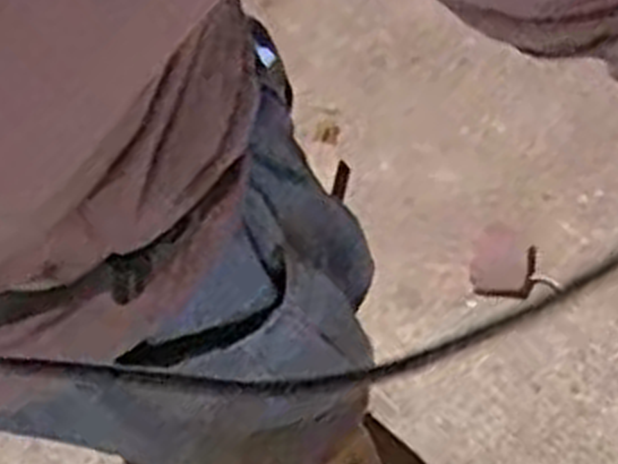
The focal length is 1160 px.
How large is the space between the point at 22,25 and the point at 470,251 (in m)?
1.181

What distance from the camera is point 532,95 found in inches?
53.87

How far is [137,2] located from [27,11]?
23 millimetres

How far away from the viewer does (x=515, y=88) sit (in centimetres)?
138.0

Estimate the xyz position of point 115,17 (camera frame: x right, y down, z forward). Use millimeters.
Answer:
(-42, -47, 262)

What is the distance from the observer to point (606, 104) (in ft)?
4.343

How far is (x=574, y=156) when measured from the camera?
53.50 inches

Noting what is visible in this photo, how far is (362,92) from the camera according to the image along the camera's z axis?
4.818ft

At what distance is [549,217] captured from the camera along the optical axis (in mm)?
1386

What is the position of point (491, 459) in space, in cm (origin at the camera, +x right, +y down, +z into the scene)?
(21.4, 26.6, 134.3)

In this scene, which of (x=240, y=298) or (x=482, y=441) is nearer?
(x=240, y=298)

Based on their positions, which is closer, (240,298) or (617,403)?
(240,298)

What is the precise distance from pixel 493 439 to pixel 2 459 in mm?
573

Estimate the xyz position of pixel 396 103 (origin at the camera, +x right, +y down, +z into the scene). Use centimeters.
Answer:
(10.9, -15.9, 145.0)

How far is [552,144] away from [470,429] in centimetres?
34.9

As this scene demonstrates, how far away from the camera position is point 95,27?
264 millimetres

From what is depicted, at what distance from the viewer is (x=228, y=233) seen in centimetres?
53.9

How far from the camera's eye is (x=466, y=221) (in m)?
1.412

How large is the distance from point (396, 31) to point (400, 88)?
71 mm

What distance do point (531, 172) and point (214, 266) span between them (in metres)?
0.906
